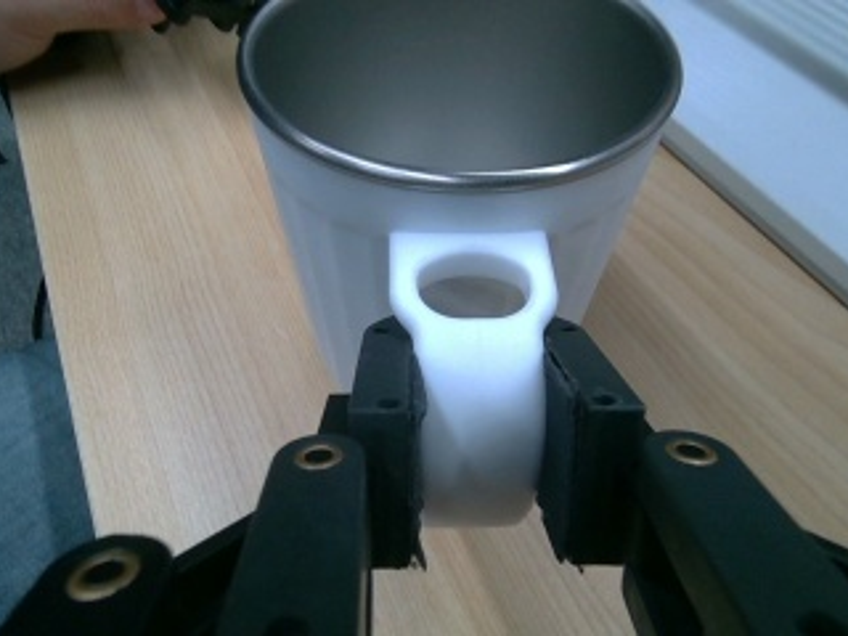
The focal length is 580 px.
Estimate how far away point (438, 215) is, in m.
0.086
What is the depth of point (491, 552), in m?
0.158
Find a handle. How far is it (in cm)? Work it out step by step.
Position in the image: (478, 351)
Edge pixels: (473, 234), (473, 523)
Size in the image = 523 - 234 = 289 px
True size ≈ 4.3 cm
Distance = focal length × true size / size in the image = 580 × 4.3 / 289 = 8.6 cm
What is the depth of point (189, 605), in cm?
6.1
